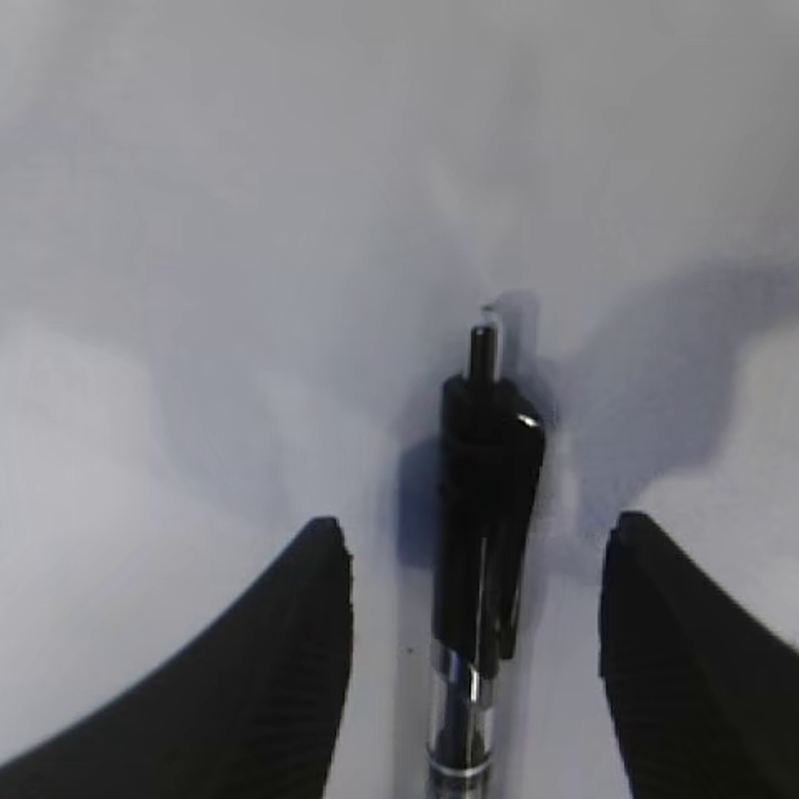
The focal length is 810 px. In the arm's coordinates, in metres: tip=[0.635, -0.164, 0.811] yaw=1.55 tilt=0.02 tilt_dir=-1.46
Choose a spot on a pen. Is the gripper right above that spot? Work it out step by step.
Pen: pixel (493, 436)
Going straight down, the gripper lands at: (471, 524)
Error right in the image ≈ 0.003 m
Error up in the image ≈ 0.014 m
Image right, in the arm's axes = (cos(yaw), sin(yaw)) = (cos(1.55), sin(1.55)) = (0.021, 1.000)
Image up, in the arm's axes = (-sin(yaw), cos(yaw)) = (-1.000, 0.021)
Move = error right × image right + error up × image up = 0.003 × (0.021, 1.000) + 0.014 × (-1.000, 0.021) = (-0.014, 0.003) m
Goal = tip + move = (0.635, -0.164) + (-0.014, 0.003) = (0.621, -0.161) m
Distance to move = √((-0.014)² + 0.003²) = 0.014 m
Lined up (within 0.02 m)? 0.014 < 0.02, so yes
